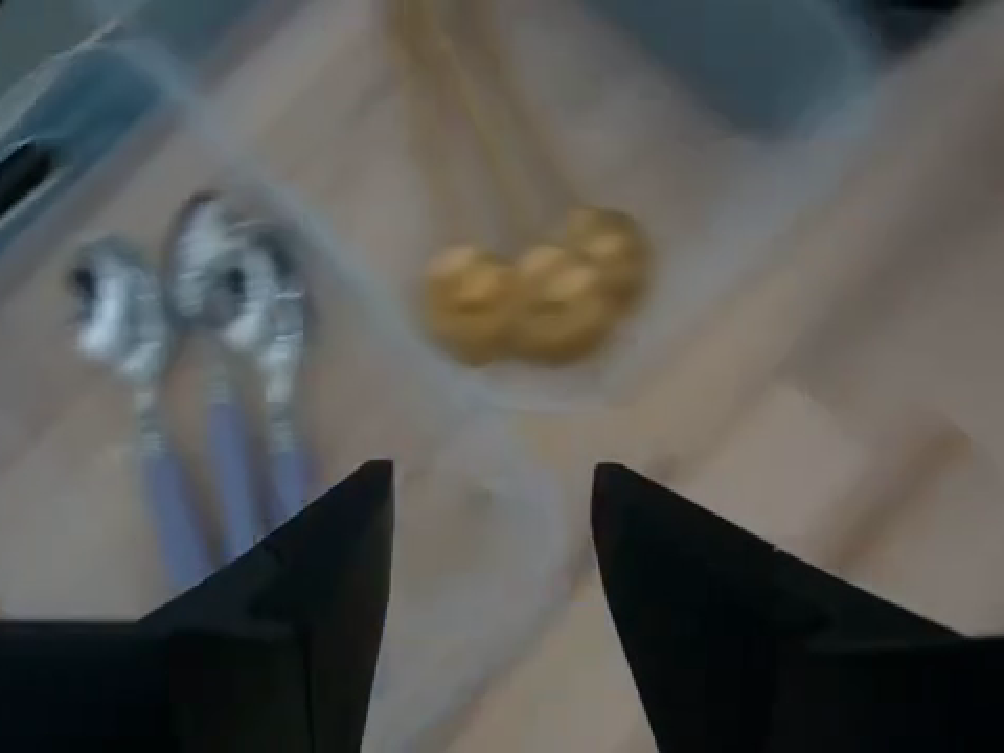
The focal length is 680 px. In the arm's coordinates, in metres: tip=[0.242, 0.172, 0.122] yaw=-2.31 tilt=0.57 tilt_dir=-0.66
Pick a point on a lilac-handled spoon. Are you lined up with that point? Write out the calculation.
Lilac-handled spoon: at (124, 341)
Where the gripper would land: (492, 519)
Error right in the picture ~ -0.133 m
Error up in the picture ~ 0.064 m
Picture right, in the arm's axes = (cos(yaw), sin(yaw)) = (cos(-2.31), sin(-2.31)) = (-0.674, -0.739)
Picture up, in the arm's axes = (-sin(yaw), cos(yaw)) = (0.739, -0.674)
Move = error right * picture right + error up * picture up = -0.133 * (-0.674, -0.739) + 0.064 * (0.739, -0.674) = (0.137, 0.055) m
Target = tip + move = (0.242, 0.172) + (0.137, 0.055) = (0.379, 0.227) m
Distance to move = sqrt(0.137**2 + 0.055**2) = 0.148 m
Lined up (within 0.02 m)? 0.148 >= 0.02, so no
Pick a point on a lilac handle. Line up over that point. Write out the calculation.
Lilac handle: at (189, 557)
Where the gripper would land: (492, 519)
Error right in the picture ~ -0.105 m
Error up in the picture ~ -0.013 m
Picture right, in the arm's axes = (cos(yaw), sin(yaw)) = (cos(-2.31), sin(-2.31)) = (-0.674, -0.739)
Picture up, in the arm's axes = (-sin(yaw), cos(yaw)) = (0.739, -0.674)
Move = error right * picture right + error up * picture up = -0.105 * (-0.674, -0.739) + (-0.013) * (0.739, -0.674) = (0.061, 0.086) m
Target = tip + move = (0.242, 0.172) + (0.061, 0.086) = (0.303, 0.258) m
Distance to move = sqrt(0.061**2 + 0.086**2) = 0.105 m
Lined up before moving (within 0.02 m)? 0.105 >= 0.02, so no
